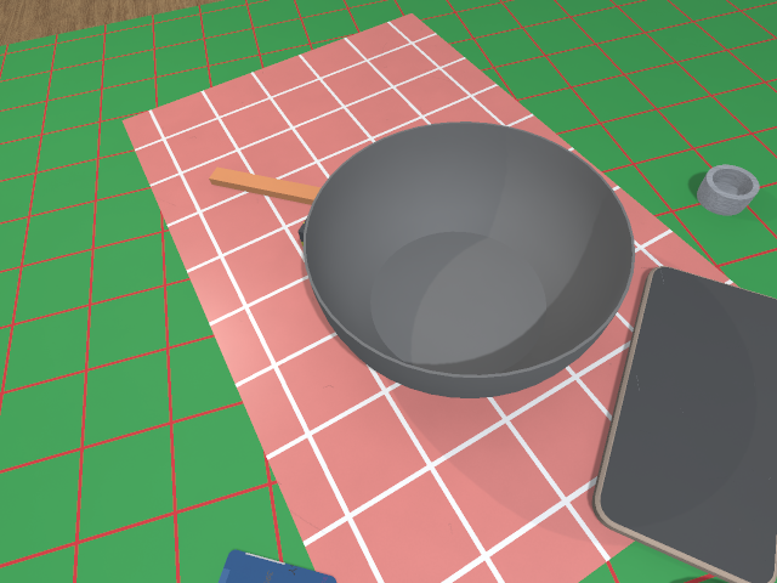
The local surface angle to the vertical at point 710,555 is 90 degrees.
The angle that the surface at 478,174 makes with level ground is 71 degrees.
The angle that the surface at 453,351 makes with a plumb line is 90 degrees.
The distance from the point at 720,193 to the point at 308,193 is 27.2 cm.
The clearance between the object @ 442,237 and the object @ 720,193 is 11.1 cm.
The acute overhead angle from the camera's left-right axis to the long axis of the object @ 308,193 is 18 degrees.
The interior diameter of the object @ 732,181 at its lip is 2.4 cm.
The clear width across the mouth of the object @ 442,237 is 15.7 cm.
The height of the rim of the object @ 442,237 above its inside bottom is 6.5 cm.
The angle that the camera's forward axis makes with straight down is 34 degrees.
